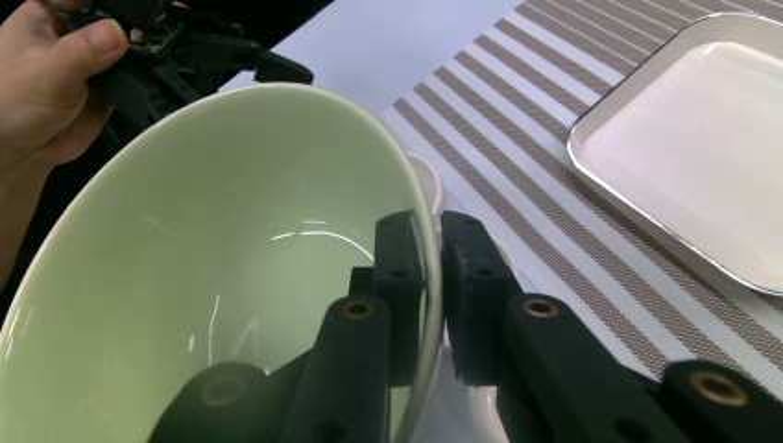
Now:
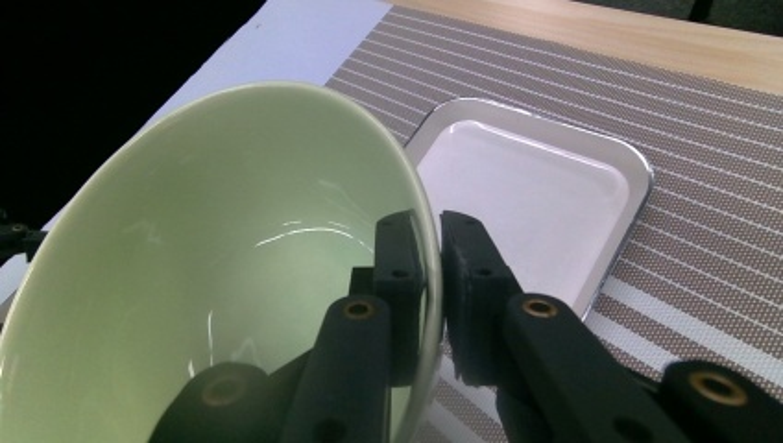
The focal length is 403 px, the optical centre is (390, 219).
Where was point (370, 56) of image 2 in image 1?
out of view
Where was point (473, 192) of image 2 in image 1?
[720, 118]
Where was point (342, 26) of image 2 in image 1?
out of view
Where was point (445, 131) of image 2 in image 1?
[695, 50]
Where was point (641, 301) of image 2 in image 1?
out of view
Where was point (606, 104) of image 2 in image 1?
out of view
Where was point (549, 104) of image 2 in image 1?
out of view
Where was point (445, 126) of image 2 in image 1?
[696, 44]
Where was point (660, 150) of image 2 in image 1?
out of view
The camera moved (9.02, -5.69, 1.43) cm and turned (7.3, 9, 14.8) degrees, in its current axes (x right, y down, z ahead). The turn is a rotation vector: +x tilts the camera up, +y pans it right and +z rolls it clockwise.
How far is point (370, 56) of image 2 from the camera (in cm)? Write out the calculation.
Same point in image 1: out of view, so can't triangulate
Depth: about 37.1 cm
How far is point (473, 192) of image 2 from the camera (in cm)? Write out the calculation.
Same point in image 1: (720, 118)
Lens distortion: small
Corrected for the turn = (720, 118) rotated by (-7.3, -9, -14.8) degrees = (593, 115)
Shift in x = 593 - 473 = 120 px
Pixels from centre = 593 - 390 = 203 px
Depth = (focal length * move right - pixels from centre * move ahead) / shift = (403 * 9.02 - 203 * 1.43) / 120 = (3635.06 - 290.29) / 120 = 3344.77 / 120 = 27.9 cm
